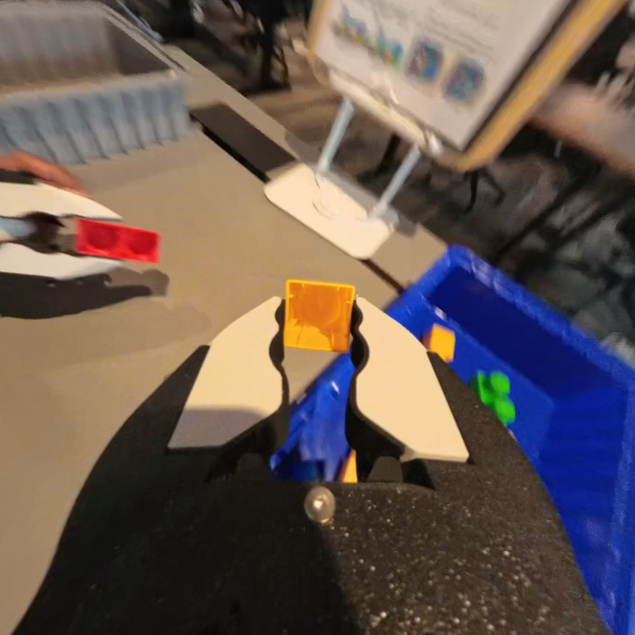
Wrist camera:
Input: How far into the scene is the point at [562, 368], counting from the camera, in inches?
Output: 13.6
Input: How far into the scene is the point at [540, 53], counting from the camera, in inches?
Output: 10.8
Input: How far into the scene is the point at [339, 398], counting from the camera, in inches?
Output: 12.6
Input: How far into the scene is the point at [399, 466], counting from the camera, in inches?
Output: 2.4
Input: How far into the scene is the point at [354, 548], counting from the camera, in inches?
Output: 1.8
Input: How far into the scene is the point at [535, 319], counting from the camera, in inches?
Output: 13.1
